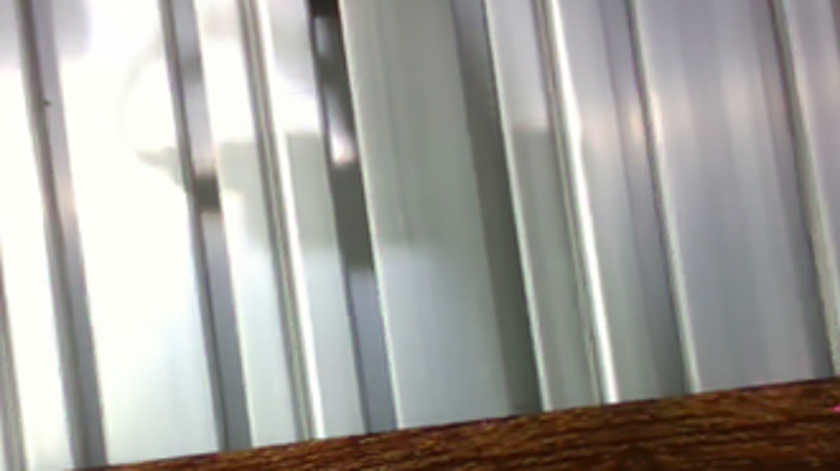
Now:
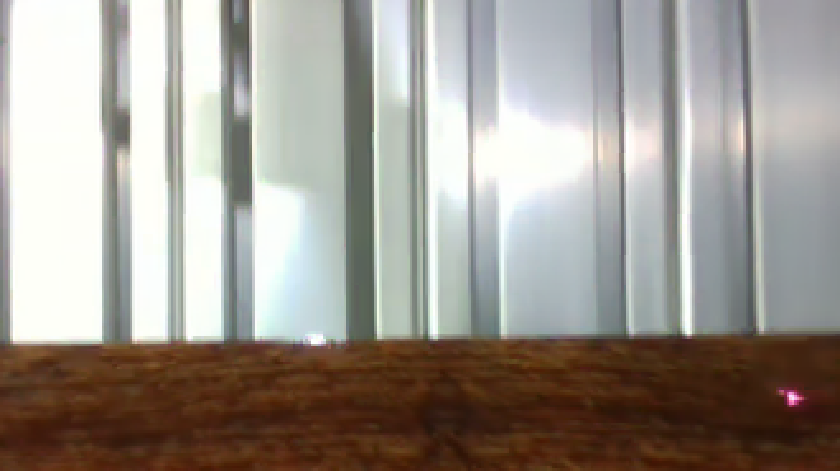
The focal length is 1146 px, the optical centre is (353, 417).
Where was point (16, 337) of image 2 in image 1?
[114, 457]
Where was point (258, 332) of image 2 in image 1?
[402, 418]
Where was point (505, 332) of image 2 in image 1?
[698, 383]
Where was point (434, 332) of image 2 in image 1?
[612, 392]
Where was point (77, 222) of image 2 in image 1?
[170, 312]
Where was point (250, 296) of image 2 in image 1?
[386, 376]
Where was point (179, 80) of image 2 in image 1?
[271, 130]
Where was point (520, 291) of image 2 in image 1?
[710, 335]
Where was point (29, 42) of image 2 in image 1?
[86, 104]
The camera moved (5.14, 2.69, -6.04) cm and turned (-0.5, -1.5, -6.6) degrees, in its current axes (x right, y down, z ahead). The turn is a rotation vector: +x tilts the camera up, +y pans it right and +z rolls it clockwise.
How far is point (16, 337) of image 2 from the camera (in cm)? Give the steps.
Match in image 1: (114, 457)
Lens distortion: small
Corrected for the turn = (114, 457) rotated by (0.5, 1.5, 6.6) degrees = (143, 421)
Disparity in x = 143 − 16 = 127 px
Pixels from centre = 143 − 353 = -210 px
Depth = (focal length × move right − pixels from centre × move ahead) / disparity = (1146 × 5.14 − (-210) × (-6.04)) / 127 = (5890.44 − 1268.4) / 127 = 4622.04 / 127 = 36.4 cm
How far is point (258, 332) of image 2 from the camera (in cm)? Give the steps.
Match in image 1: (402, 418)
Lens distortion: small
Corrected for the turn = (402, 418) rotated by (0.5, 1.5, 6.6) degrees = (432, 415)
Disparity in x = 432 − 258 = 174 px
Pixels from centre = 432 − 353 = 79 px
Depth = (focal length × move right − pixels from centre × move ahead) / disparity = (1146 × 5.14 − 79 × (-6.04)) / 174 = (5890.44 − (-477.16)) / 174 = 6367.6 / 174 = 36.6 cm
